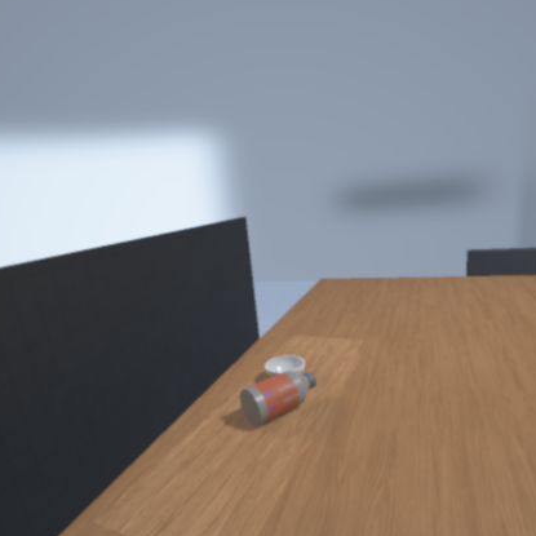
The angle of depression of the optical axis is 10 degrees.
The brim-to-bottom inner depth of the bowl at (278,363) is 3 cm.
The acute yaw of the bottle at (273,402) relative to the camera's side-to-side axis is 35 degrees.
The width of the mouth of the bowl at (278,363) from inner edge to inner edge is 8 cm.
